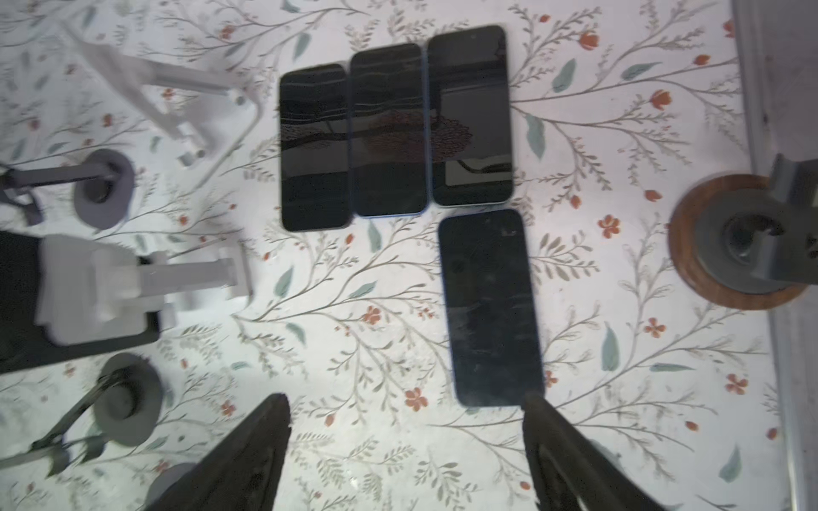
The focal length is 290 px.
(1) teleop check: sideways distance from claw to the round wooden-based stand at <739, 247>, in meters?
Solution: From here, 0.241 meters right.
(2) how much further does the gripper need to advance to be level with the round wooden-based stand at <739, 247>
Measure in meters.
Solution: Approximately 0.119 meters.
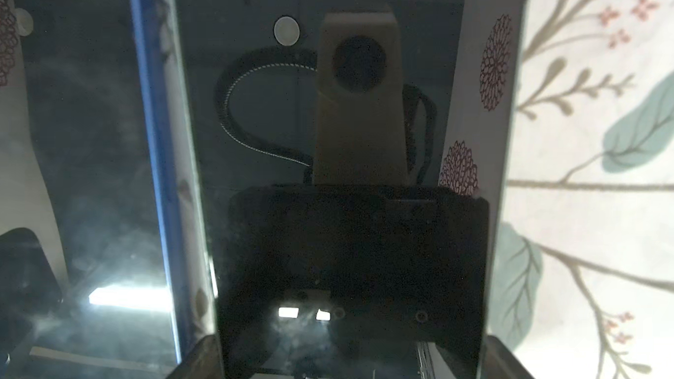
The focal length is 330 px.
(3) teleop check: sideways distance from claw to the blue-edged phone at <60, 137>, in meters?
Solution: From here, 0.064 meters left.
(4) how much further does the gripper need to advance to be level with the blue-edged phone at <60, 137>
Measure in meters.
Solution: Approximately 0.008 meters.
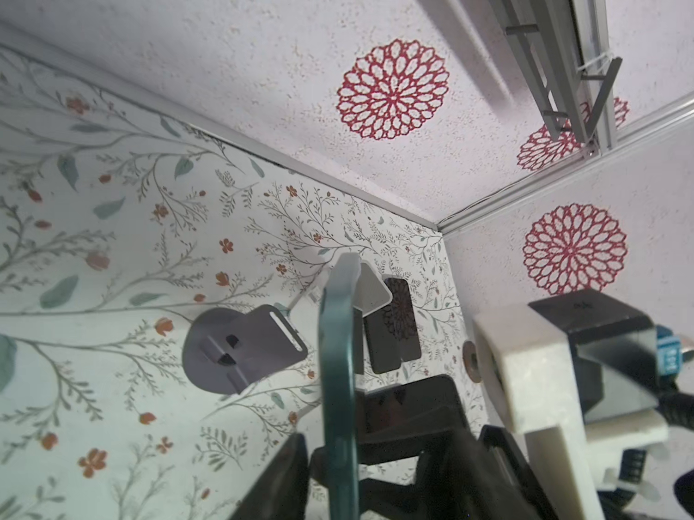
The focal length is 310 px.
(5) teleop check: sideways distance from claw to the empty stand at <240, 350>, in meters?
Solution: From here, 0.127 meters left.
(6) how much further does the gripper need to advance to be level with the empty stand at <240, 350>
Measure in meters.
Solution: Approximately 0.164 meters.
